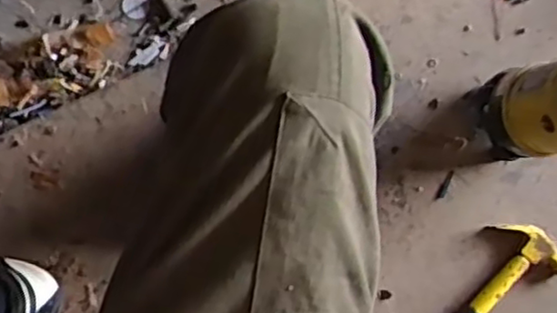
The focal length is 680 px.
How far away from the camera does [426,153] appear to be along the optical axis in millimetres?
965

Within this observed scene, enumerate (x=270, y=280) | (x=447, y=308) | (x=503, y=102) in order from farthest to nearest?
(x=447, y=308) → (x=503, y=102) → (x=270, y=280)

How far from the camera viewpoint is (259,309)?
1.254ft

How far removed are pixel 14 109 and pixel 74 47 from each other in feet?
0.372

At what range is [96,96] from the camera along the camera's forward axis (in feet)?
3.025

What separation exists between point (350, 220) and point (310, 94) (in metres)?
0.079

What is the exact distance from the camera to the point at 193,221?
39.4cm

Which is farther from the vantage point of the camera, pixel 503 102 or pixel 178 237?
pixel 503 102

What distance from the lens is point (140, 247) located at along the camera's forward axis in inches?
16.30

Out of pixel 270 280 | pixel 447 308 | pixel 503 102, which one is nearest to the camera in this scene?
pixel 270 280

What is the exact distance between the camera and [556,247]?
96.7cm

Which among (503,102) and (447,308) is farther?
(447,308)

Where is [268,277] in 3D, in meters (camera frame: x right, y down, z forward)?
(-0.006, 0.068, 0.383)

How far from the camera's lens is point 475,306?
37.93 inches

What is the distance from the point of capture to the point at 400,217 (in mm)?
962

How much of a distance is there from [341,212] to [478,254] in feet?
2.080

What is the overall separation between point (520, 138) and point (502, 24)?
8.88 inches

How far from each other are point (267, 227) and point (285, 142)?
0.162 ft

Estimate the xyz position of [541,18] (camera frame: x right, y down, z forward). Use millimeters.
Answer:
(391, -205, 986)

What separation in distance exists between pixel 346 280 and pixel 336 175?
6.4 cm

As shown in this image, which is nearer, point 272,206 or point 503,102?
point 272,206

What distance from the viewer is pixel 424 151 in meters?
0.966

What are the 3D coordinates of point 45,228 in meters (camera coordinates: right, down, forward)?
(-0.305, 0.095, 0.913)
